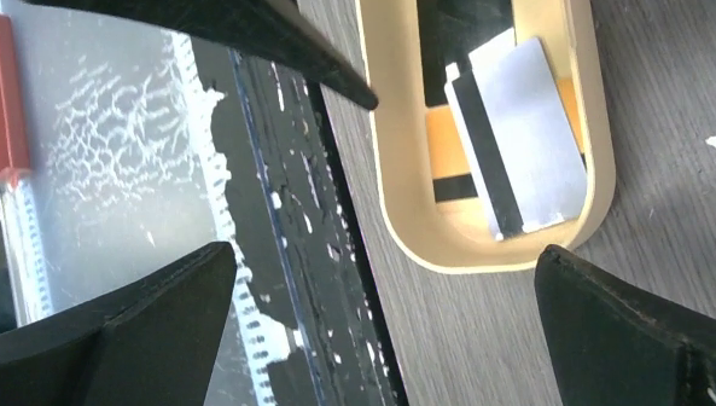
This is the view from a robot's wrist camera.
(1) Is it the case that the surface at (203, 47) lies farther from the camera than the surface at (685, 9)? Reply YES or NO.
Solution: YES
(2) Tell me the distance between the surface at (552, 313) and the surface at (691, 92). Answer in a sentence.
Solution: They're about 0.13 meters apart.
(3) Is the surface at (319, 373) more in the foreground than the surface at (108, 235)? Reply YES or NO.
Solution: YES
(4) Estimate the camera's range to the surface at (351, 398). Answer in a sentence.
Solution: I'd say 0.33 meters.
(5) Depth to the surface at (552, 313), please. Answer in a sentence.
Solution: It's about 0.13 meters away.
